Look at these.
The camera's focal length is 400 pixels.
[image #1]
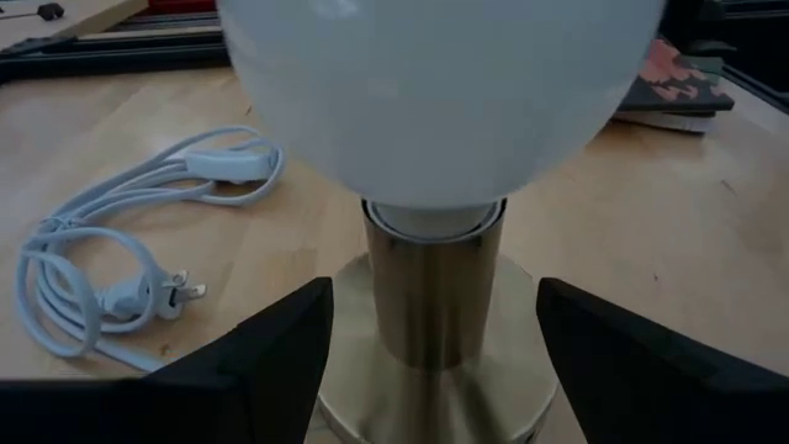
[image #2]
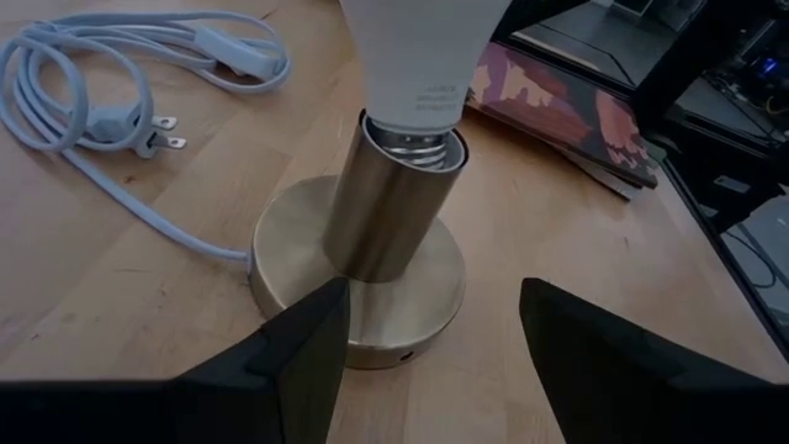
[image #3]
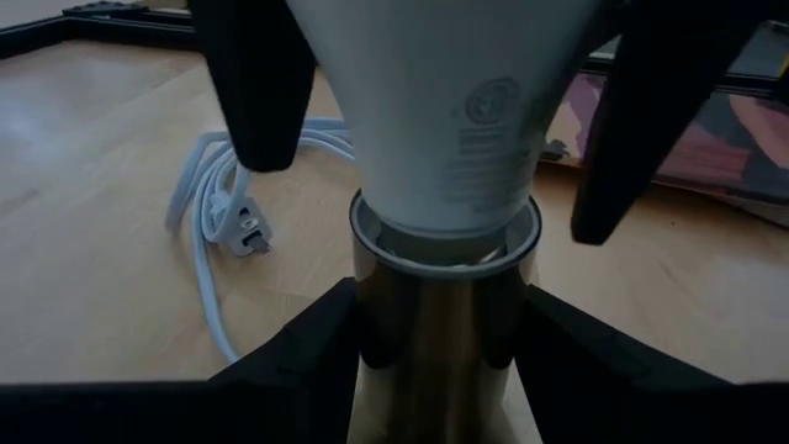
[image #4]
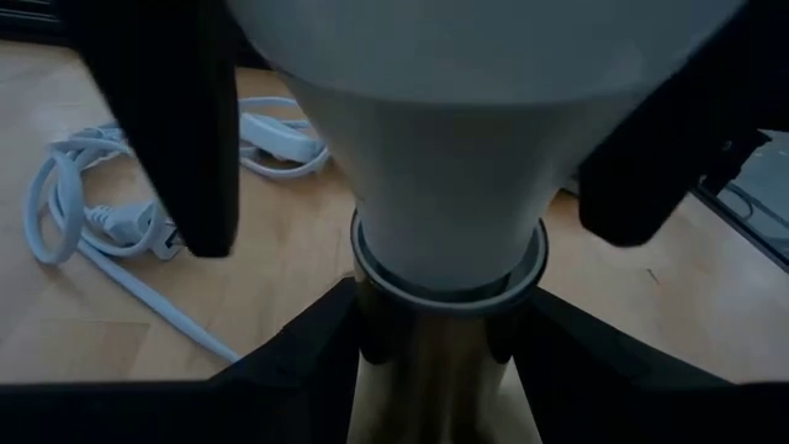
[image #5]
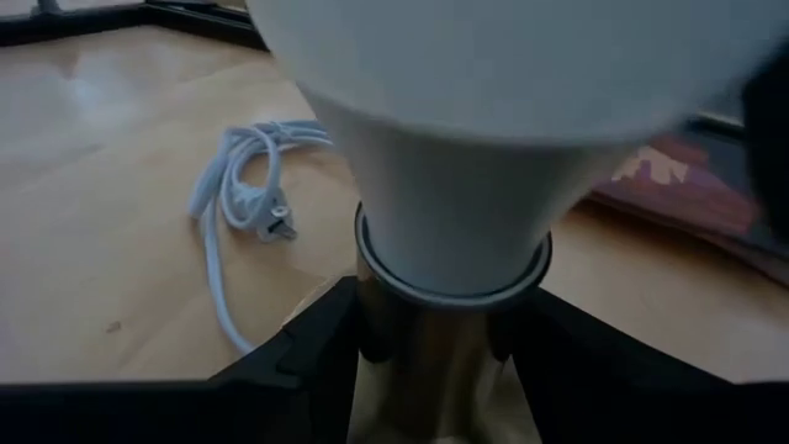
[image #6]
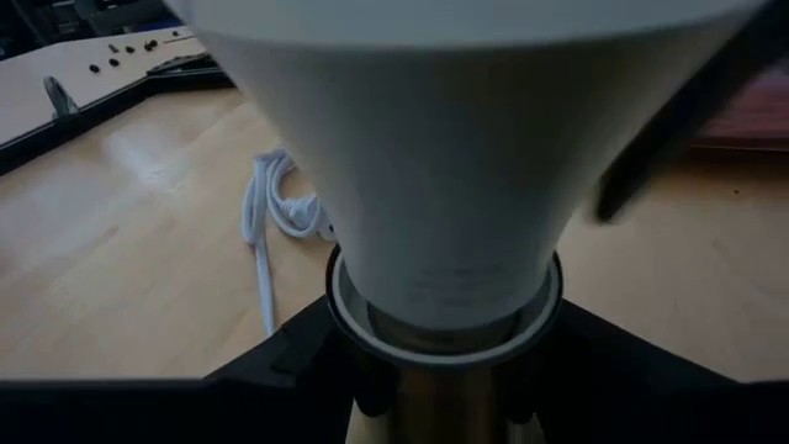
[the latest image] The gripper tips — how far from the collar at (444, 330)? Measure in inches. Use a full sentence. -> The gap from the gripper tips to the collar at (444, 330) is around 1.6 inches.
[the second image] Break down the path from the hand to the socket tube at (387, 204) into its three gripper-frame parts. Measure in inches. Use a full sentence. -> The hand-frame displacement from the fingertips to the socket tube at (387, 204) is 0.5 inches left, 0.6 inches up and 1.4 inches forward.
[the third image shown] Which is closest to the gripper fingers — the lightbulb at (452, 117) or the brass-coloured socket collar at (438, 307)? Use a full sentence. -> Of the lightbulb at (452, 117) and the brass-coloured socket collar at (438, 307), the manipulator's fingertips sit nearer to the brass-coloured socket collar.
